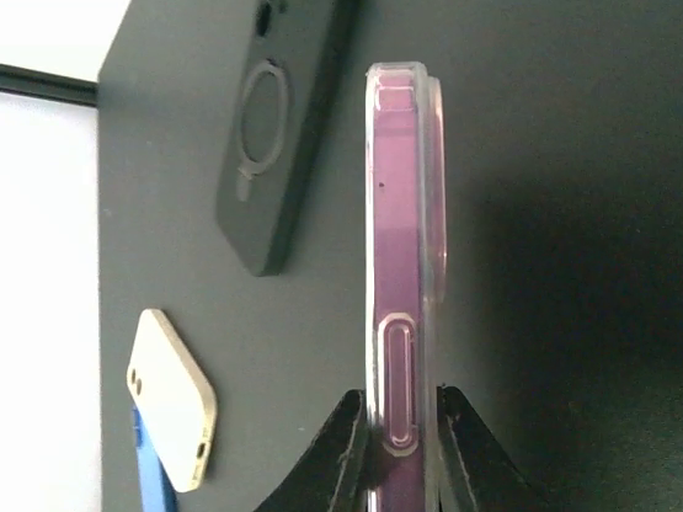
[request] If a wipe transition reveals the image starting from the right edge, is the gripper revealed before or after the phone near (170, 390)?
(A) after
(B) before
[reply] B
[request] Turned upside down by a half turn, would the image show the phone in its right half?
(A) yes
(B) no
[reply] A
